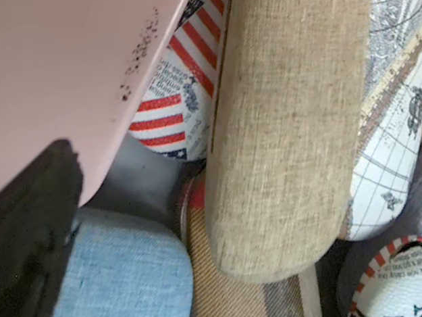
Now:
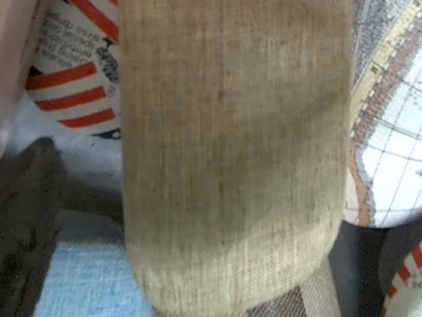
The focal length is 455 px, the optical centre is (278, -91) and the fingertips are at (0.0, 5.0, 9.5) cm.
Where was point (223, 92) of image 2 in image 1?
[295, 113]
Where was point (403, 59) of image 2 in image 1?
[380, 110]
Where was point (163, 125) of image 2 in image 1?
[257, 132]
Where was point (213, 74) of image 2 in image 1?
[291, 101]
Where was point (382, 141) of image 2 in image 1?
[362, 169]
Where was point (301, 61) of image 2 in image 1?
[338, 98]
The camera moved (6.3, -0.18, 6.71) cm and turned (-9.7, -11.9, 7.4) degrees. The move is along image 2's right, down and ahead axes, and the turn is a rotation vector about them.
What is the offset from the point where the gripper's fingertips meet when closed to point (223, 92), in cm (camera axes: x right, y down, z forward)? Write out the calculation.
In image 1: (295, 113)
Lens distortion: small
Corrected for the turn = (295, 113) rotated by (9.7, 11.9, -7.4) degrees = (409, 22)
Parallax in x = 409 − 223 = 186 px
Pixels from centre = 409 − 278 = 131 px
Depth = (focal length × move right − pixels from centre × move ahead) ÷ parallax = (455 × 6.3 − 131 × 6.71) ÷ 186 = (2866.5 − 879.01) ÷ 186 = 1987.49 ÷ 186 = 10.7 cm
Right of the camera ≈ -1.3 cm
Down from the camera ≈ 4.0 cm
From the fingertips = (right, down, depth) − fingertips = (-1.3, 4.0, 10.7) − (0.0, 5.0, 9.5) = (-1.3, -1.0, 1.2) cm
If I closed now, would that point be between the fingertips? no
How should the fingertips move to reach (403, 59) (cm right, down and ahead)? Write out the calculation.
In image 1: (380, 110)
Lens distortion: small
Corrected for the turn = (380, 110) rotated by (9.7, 11.9, -7.4) degrees = (498, 14)
Parallax in x = 498 − 403 = 95 px
Pixels from centre = 498 − 278 = 220 px
Depth = (focal length × move right − pixels from centre × move ahead) ÷ parallax = (455 × 6.3 − 220 × 6.71) ÷ 95 = (2866.5 − 1476.2) ÷ 95 = 1390.3 ÷ 95 = 14.6 cm
Right of the camera ≈ 4.0 cm
Down from the camera ≈ 4.5 cm
From the fingertips = (right, down, depth) − fingertips = (4.0, 4.5, 14.6) − (0.0, 5.0, 9.5) = (4.0, -0.5, 5.1) cm
If I closed now, would that point be between the fingertips? no
